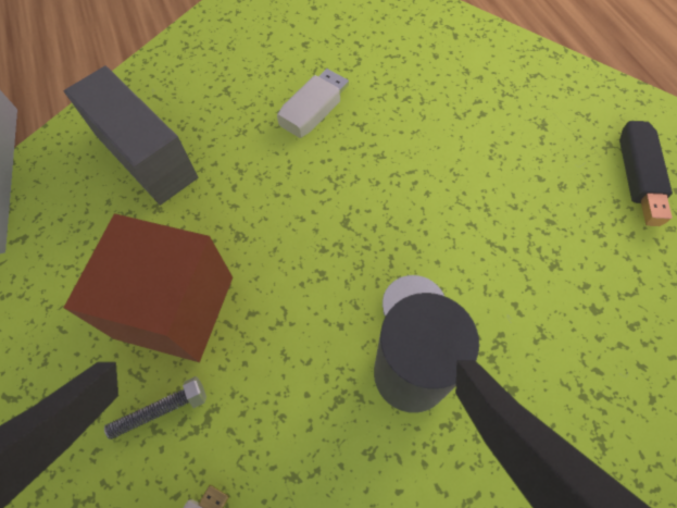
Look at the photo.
Compare the depth of the cube at (x=152, y=287) and the block at (x=133, y=134). Which is farther? Reply in plain English. Answer: Of the pair the cube at (x=152, y=287) and the block at (x=133, y=134), the one farther out is the block.
In terms of depth, which comes first from the camera: the spot at (x=227, y=493) or the cylinder at (x=423, y=350)? Reply in plain English. Answer: Between the spot at (x=227, y=493) and the cylinder at (x=423, y=350), the one that comes first in depth is the cylinder at (x=423, y=350).
Quick one: depth of the plug at (x=312, y=102)? Roughly is fine. Reply in plain English. Answer: The camera depth at the plug at (x=312, y=102) is 23cm.
How far into the scene is the spot at (x=77, y=88), counting from the camera? Roughly is fine. Reply in plain English. Answer: Along the camera's viewing axis, the spot at (x=77, y=88) is 21cm out.
The bolt at (x=158, y=408) and the spot at (x=585, y=274): which of them is farther from the lens? Reply in plain English. Answer: Between the bolt at (x=158, y=408) and the spot at (x=585, y=274), the more distant from the lens is the spot at (x=585, y=274).
Which one is more in the foreground, the spot at (x=442, y=15) or the spot at (x=105, y=121)? Reply in plain English. Answer: For the spot at (x=442, y=15) versus the spot at (x=105, y=121), closer to the camera is the spot at (x=105, y=121).
Estimate how far from the lens the spot at (x=268, y=431) is. Roughly is fine. Reply in plain English. Answer: The distance from the camera to the spot at (x=268, y=431) comes out to 18cm.
